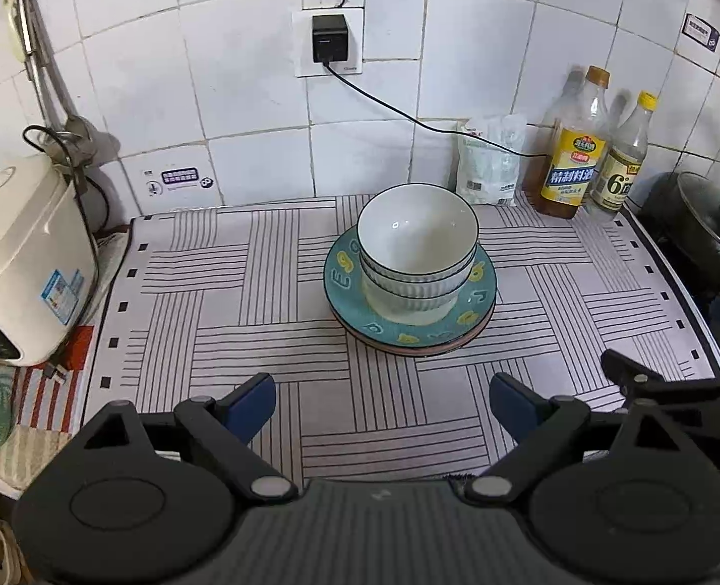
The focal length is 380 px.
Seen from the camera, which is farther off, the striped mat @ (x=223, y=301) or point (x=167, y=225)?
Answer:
point (x=167, y=225)
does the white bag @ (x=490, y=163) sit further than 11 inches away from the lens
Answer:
yes
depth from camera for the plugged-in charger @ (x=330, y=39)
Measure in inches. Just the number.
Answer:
12.8
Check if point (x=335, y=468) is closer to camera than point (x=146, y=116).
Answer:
yes
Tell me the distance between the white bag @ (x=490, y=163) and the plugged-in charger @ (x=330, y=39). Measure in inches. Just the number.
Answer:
11.5
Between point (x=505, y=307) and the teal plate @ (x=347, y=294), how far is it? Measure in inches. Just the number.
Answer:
7.8
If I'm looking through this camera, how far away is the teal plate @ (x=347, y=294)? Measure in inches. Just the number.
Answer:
16.8
